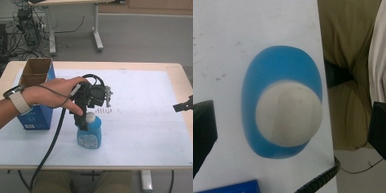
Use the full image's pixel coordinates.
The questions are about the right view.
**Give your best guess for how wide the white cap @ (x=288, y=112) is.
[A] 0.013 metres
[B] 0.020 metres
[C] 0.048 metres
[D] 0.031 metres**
D

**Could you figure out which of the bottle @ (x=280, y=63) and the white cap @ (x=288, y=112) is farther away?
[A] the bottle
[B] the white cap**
A

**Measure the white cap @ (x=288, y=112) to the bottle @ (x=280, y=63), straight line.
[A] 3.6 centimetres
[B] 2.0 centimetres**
A

